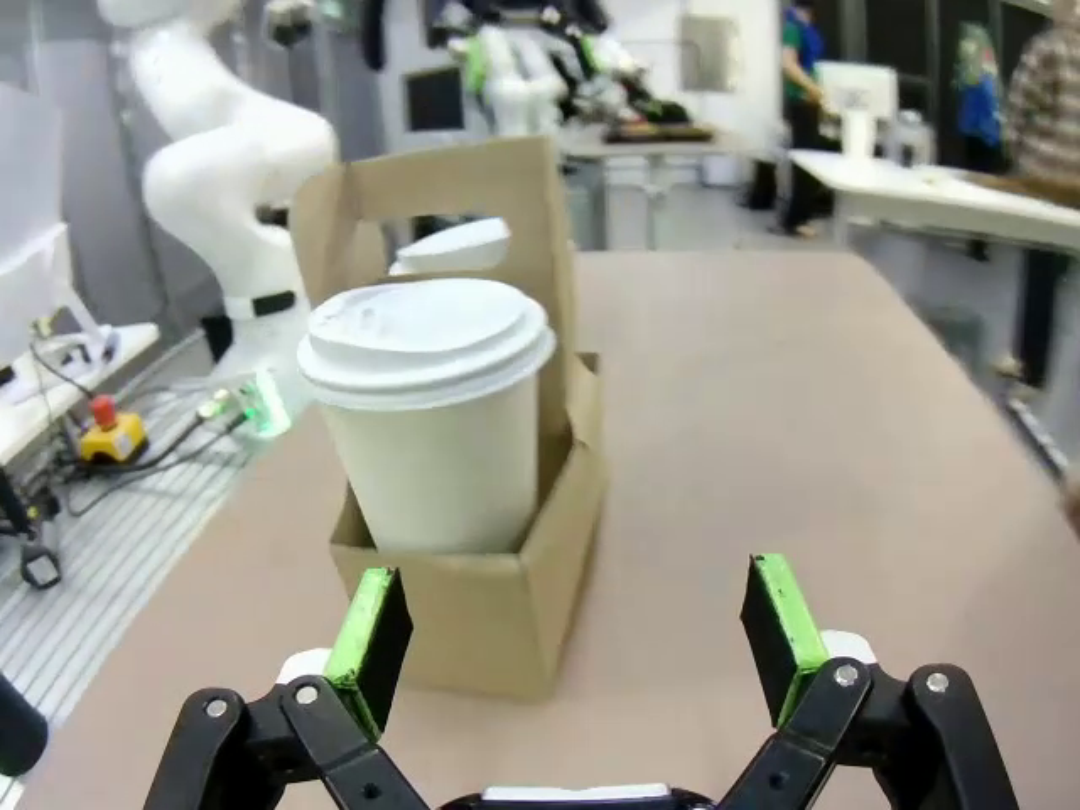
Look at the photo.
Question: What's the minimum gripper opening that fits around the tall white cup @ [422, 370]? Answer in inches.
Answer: Approx. 2.8 inches.

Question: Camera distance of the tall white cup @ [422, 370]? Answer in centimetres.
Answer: Approx. 17.7 centimetres.

